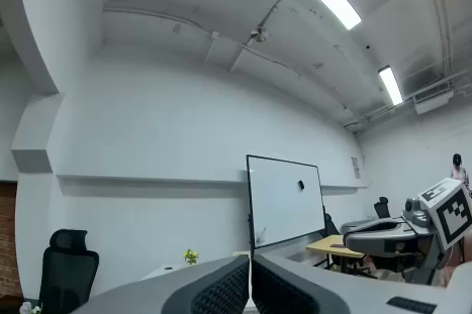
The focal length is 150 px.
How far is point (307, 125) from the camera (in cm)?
255.3
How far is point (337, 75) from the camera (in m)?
2.156
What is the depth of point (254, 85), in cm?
205.1
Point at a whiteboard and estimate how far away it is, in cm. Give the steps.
Position in the image: (284, 212)
Edges: (283, 161), (288, 239)
Apparent span = √((288 − 283)² + (239 − 161)²) = 78 px
Actual span ≈ 88.5 cm
Distance = focal length × actual span / apparent span = 150 × 88.5 / 78 = 170.2 cm
